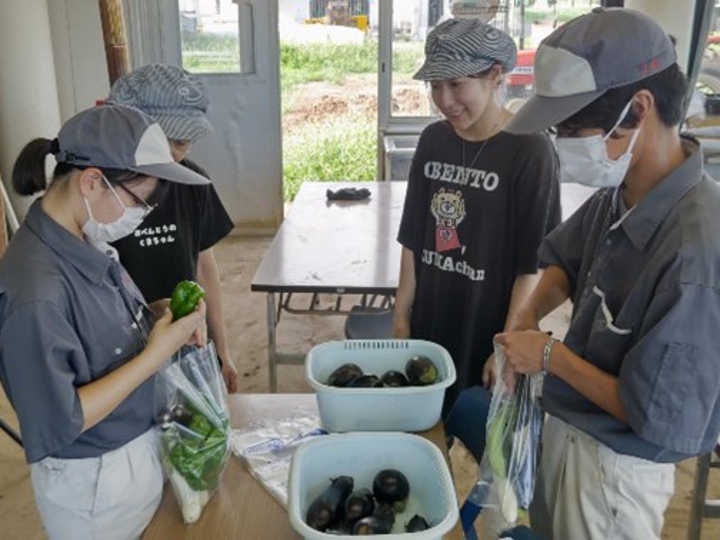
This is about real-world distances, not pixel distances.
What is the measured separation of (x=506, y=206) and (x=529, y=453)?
67 cm

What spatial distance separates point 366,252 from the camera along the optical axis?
9.21 ft

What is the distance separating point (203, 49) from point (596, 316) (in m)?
4.39

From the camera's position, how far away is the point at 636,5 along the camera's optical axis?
4.81m

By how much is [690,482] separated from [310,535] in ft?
6.95

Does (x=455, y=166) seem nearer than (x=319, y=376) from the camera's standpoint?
No

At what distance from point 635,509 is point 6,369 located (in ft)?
3.37

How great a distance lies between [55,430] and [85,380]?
90 millimetres

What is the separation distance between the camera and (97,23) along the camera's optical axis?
4.87m

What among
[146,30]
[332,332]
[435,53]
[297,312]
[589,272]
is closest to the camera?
[589,272]

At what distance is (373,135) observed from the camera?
704 centimetres

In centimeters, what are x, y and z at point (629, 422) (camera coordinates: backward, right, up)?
(-116, 41, -23)

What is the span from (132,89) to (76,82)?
3.61 meters

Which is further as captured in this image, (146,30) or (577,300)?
(146,30)

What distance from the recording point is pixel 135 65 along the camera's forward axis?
5.01 m

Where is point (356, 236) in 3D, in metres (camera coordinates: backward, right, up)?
(-3.00, -0.01, 0.13)

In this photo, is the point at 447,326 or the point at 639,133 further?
the point at 447,326

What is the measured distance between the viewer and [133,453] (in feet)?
4.31

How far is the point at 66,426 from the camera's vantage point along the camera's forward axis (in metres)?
1.16

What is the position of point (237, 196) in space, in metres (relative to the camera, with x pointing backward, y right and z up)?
(-5.38, -0.87, 0.52)

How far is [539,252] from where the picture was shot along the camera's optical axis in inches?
63.8

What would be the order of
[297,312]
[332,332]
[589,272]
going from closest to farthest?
[589,272], [297,312], [332,332]

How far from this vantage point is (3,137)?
446 cm
